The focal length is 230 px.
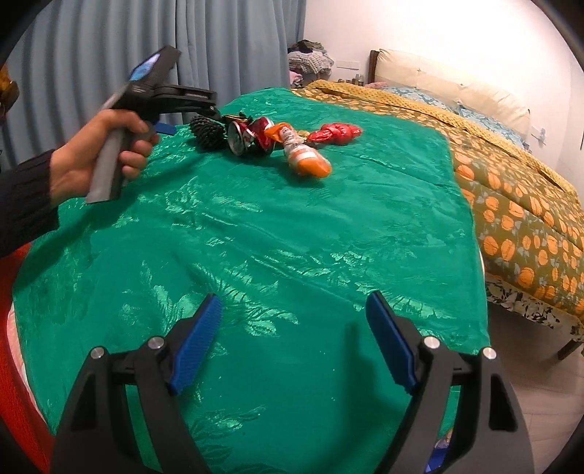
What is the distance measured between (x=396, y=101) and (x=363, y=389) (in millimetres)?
1192

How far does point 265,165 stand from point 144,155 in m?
0.159

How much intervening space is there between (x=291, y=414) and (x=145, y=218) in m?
0.221

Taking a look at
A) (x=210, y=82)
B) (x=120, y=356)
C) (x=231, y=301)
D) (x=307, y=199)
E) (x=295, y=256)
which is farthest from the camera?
(x=210, y=82)

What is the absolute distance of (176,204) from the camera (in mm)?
219

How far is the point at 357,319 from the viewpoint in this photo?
128 millimetres

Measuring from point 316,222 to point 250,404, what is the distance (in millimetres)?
155

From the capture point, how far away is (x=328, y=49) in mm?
1813

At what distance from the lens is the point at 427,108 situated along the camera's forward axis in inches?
32.53

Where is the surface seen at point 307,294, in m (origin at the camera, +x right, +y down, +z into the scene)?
(0.010, 0.035, 0.143)

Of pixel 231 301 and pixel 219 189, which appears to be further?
pixel 219 189

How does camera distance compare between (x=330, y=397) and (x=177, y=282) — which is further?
(x=177, y=282)

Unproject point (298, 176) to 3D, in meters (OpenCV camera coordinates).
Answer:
(0.008, -0.078, 0.266)

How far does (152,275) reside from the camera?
5.82 inches

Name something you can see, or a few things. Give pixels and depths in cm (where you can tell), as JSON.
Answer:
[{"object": "bed", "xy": [511, 204]}, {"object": "crushed red can", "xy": [252, 136], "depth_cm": 27.2}]

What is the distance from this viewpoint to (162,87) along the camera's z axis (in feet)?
0.572

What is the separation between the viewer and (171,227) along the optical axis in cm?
19.0

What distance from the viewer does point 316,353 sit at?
113 mm
